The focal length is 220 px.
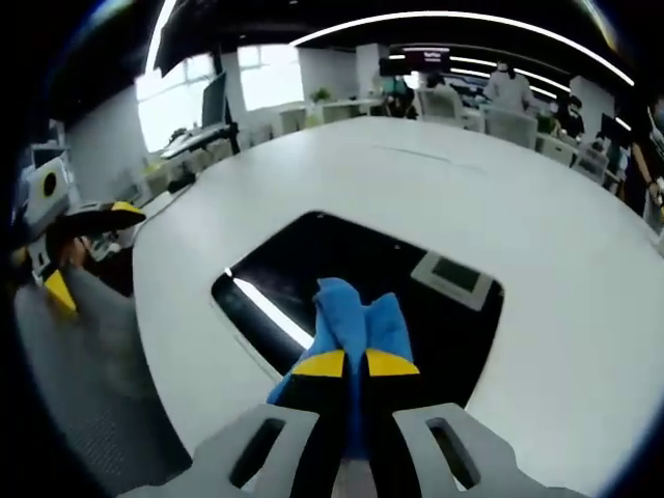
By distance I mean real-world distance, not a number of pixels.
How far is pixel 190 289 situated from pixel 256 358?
0.397 ft

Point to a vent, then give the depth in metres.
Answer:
(448, 276), 0.168 metres

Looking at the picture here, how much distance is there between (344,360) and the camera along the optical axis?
0.324ft

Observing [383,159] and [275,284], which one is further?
[383,159]

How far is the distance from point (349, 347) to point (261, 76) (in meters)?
5.531

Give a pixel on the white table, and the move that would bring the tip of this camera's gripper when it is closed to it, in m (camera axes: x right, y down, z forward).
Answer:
(436, 188), offset (0.130, -0.156, 0.175)

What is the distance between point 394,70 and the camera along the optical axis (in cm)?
269.8

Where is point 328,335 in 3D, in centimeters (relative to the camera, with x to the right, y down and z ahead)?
(-0.9, 4.7, 12.2)

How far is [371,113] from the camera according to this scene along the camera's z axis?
11.381ft

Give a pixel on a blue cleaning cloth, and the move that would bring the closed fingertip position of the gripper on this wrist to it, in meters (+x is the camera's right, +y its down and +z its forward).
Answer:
(353,316), offset (-0.006, -0.020, -0.006)

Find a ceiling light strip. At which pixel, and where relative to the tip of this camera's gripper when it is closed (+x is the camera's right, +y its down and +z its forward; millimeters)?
(268, 311), offset (-70, -11, 32)

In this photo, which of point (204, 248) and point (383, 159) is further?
point (383, 159)

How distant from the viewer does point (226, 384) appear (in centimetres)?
11.9

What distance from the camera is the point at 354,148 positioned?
1.622ft

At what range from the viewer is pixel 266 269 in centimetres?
19.6

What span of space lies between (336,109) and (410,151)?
378.7 cm

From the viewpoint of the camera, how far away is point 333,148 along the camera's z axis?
20.11 inches

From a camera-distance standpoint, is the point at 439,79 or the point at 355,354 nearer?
the point at 355,354

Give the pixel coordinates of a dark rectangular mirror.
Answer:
[353,275]

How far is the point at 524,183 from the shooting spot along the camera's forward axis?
0.328m

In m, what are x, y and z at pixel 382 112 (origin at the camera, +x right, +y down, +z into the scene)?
(0.734, -2.672, 3.465)

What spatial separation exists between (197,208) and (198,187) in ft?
0.508
